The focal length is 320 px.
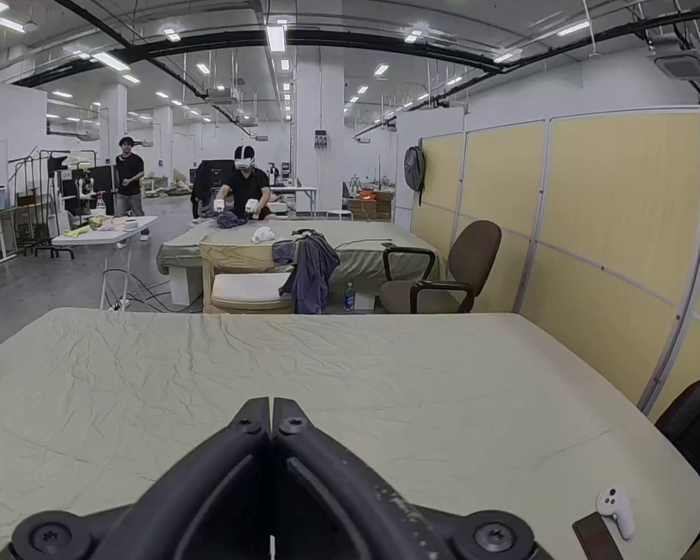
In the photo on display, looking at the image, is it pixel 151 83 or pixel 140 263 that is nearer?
pixel 140 263

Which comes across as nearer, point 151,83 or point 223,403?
point 223,403

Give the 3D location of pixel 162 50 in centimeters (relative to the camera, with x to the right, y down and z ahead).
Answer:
(-334.4, -445.3, 431.7)

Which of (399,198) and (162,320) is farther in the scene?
(399,198)

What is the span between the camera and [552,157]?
1447 mm

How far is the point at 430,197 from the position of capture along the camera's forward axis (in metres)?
3.061

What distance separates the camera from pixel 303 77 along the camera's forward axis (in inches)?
218.39

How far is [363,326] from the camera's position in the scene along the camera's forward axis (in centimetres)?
111.7

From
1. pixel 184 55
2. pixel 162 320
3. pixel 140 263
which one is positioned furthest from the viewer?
pixel 184 55

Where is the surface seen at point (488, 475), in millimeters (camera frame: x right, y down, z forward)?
(296, 384, 541)

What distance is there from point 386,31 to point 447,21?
6.245ft

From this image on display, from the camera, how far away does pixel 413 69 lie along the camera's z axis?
6.862 metres

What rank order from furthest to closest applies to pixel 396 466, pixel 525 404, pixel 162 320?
1. pixel 162 320
2. pixel 525 404
3. pixel 396 466

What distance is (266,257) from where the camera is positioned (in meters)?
1.199

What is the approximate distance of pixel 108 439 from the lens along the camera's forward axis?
1.575 feet

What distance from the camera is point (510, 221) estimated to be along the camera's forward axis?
1.853m

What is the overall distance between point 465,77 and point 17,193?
9853 mm

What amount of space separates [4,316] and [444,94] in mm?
9553

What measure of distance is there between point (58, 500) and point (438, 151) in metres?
3.308

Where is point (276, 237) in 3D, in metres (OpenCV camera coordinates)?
(-0.523, -0.306, 2.252)

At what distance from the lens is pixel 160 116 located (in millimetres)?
6044

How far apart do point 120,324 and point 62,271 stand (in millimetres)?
2909

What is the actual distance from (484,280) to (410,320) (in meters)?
0.519
